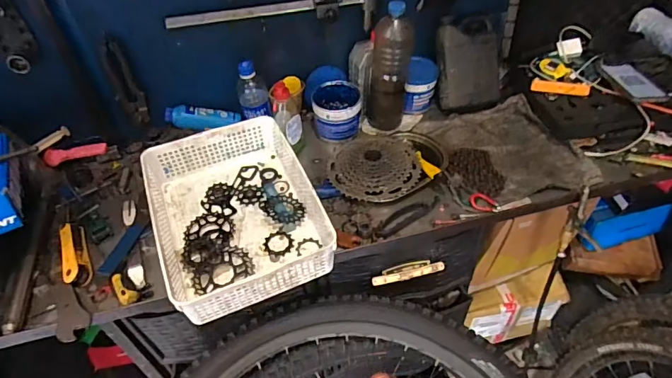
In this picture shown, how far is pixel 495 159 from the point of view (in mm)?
893

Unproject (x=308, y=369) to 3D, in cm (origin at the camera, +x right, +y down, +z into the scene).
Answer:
(-4.9, 32.6, 79.6)

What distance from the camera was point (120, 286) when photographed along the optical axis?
680 millimetres

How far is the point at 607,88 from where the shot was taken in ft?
3.027

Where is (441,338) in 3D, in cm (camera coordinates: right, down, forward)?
(17.9, 25.3, 74.2)

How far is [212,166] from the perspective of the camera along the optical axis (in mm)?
842

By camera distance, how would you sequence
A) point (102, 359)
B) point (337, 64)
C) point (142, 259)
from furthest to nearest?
point (102, 359)
point (337, 64)
point (142, 259)

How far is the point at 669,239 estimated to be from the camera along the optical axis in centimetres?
114.3

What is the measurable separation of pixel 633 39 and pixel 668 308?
1.950 ft

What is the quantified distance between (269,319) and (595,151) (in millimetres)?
719

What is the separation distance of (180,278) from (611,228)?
102.6 cm

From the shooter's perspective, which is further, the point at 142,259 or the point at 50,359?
the point at 50,359

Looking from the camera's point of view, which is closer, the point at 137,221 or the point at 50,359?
the point at 137,221

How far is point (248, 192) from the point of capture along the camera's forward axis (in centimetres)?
79.9

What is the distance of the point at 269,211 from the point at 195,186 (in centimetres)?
16.9

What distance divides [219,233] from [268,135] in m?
0.227

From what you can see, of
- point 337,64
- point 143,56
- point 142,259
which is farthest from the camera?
point 337,64

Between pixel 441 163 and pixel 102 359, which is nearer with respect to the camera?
pixel 441 163

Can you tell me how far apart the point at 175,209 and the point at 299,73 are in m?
0.377

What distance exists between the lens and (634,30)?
3.126ft

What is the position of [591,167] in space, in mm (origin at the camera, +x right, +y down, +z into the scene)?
(484, -41, 834)

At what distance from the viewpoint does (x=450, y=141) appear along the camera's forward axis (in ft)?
3.061

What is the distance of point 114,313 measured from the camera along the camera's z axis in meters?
0.680
